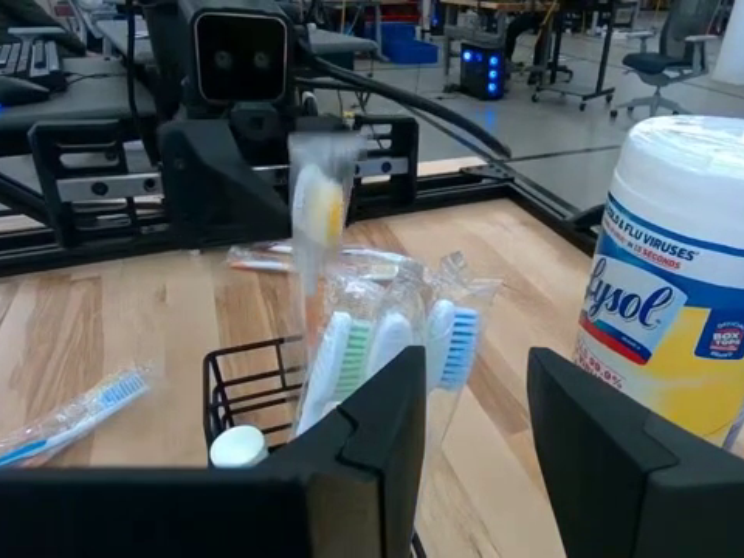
Input: Looking down from my wrist, is the toothbrush at (127, 388) off to my left? (yes/no)
Output: Yes
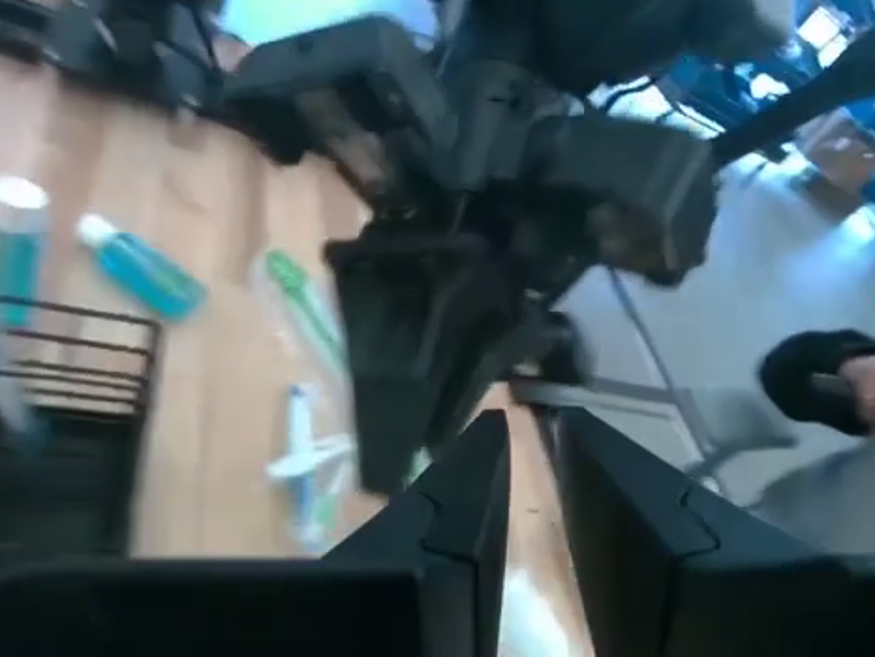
Input: Looking down from my wrist, is the white cap at (96, 231) off to my left? (yes/no)
Output: Yes
